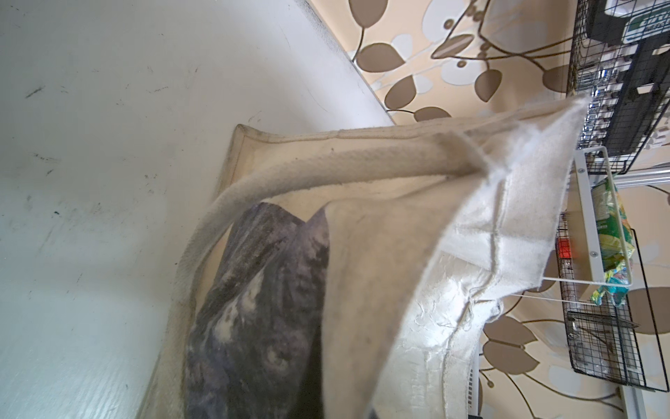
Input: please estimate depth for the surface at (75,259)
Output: About 17.9 cm
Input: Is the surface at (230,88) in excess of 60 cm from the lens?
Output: Nope
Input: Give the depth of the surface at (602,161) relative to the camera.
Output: About 37.9 cm
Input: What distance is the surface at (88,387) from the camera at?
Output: About 17.9 cm
